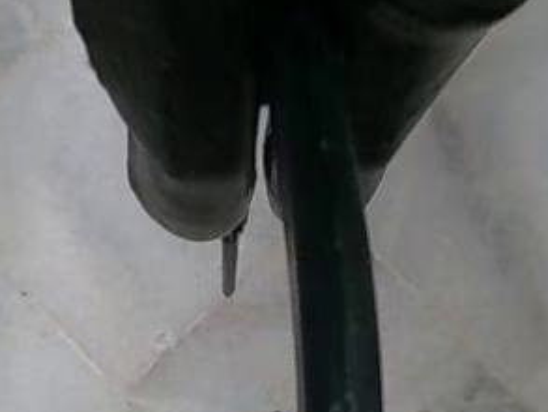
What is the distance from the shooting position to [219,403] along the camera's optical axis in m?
0.672

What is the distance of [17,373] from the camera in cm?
67.0

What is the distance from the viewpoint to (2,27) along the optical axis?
0.671m

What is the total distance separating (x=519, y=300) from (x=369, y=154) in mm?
637

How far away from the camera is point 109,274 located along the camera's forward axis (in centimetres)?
67.2

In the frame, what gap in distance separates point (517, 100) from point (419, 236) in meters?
0.142

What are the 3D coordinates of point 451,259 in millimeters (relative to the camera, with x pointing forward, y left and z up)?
(674, -156, -48)

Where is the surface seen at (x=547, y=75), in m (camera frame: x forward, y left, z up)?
(0.670, -0.232, 0.110)

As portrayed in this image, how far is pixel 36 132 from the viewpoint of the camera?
2.188 ft

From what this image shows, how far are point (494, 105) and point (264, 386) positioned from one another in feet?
1.039

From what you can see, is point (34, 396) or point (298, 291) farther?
point (34, 396)

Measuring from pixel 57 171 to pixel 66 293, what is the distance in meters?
0.110

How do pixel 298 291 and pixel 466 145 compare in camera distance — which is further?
pixel 466 145

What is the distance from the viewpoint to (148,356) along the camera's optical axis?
67.5 cm

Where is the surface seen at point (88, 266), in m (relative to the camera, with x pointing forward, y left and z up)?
(0.671, 0.169, -0.055)

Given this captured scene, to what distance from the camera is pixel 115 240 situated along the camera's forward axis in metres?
0.671

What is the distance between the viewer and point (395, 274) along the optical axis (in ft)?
2.209

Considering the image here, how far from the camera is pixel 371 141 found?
0.079 meters

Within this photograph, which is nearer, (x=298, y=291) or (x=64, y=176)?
(x=298, y=291)

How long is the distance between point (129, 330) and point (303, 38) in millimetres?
634
